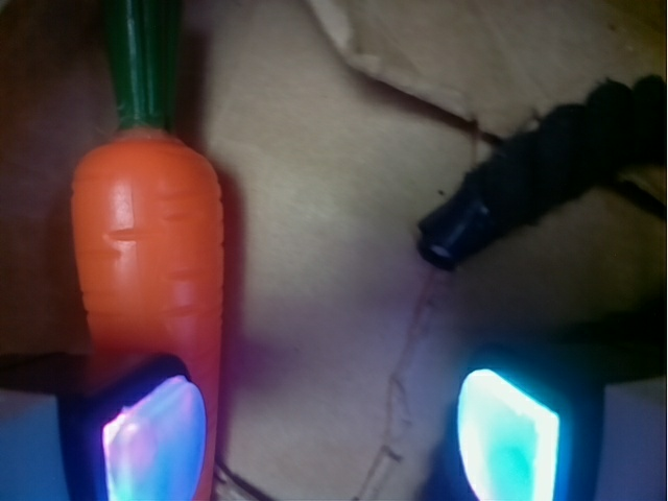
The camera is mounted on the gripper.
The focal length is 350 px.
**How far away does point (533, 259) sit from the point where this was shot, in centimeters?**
It's roughly 8.0 centimeters from the lens.

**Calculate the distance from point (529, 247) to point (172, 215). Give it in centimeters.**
The distance is about 8.0 centimeters.

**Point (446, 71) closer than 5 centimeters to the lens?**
no

